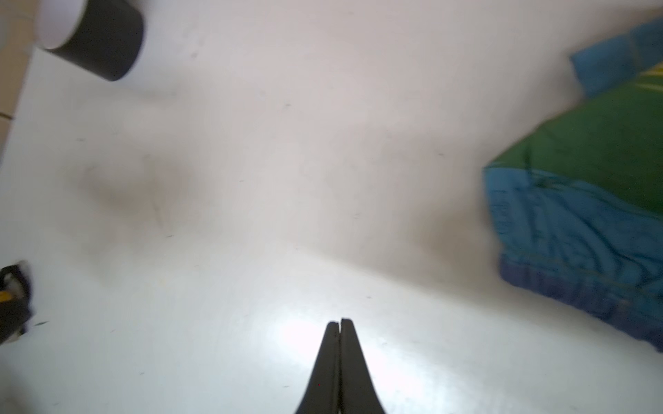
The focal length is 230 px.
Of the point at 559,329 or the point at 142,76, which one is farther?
the point at 142,76

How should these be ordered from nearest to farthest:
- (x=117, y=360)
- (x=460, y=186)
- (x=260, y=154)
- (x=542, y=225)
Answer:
(x=542, y=225) < (x=460, y=186) < (x=260, y=154) < (x=117, y=360)

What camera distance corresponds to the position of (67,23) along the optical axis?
223 millimetres

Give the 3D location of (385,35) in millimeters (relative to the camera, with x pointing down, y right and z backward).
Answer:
(-120, 35, -179)

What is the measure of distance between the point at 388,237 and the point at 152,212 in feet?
0.760

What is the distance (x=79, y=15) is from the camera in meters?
0.216

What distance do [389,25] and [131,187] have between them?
288mm

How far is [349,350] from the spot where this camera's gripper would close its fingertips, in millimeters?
21

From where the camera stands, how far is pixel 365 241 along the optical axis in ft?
0.544

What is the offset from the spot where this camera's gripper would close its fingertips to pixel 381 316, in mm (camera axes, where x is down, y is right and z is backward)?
(23, 29, -64)

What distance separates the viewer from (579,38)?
14.2 centimetres

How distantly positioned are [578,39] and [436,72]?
0.082 metres

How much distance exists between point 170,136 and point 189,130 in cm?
2.5

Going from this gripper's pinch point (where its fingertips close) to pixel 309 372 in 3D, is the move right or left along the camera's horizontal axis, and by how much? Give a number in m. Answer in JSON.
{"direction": "left", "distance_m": 0.021}

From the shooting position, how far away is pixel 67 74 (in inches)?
11.82

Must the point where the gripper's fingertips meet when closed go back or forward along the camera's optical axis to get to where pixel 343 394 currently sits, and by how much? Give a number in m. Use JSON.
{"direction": "back", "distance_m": 0.034}

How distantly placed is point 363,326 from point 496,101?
16.6 centimetres

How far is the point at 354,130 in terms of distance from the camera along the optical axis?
6.98 inches

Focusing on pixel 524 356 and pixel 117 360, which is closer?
pixel 524 356

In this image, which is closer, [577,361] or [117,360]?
[577,361]

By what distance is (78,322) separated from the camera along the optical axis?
0.246 meters

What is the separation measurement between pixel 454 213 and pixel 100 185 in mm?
358

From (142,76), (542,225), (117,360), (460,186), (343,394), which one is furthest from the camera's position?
(142,76)

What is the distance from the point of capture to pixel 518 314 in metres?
0.137

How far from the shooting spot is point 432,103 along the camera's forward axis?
0.535ft

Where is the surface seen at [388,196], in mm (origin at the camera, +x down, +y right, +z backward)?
(-3, 35, -165)

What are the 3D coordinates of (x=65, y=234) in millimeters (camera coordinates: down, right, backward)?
(36, -316, -267)
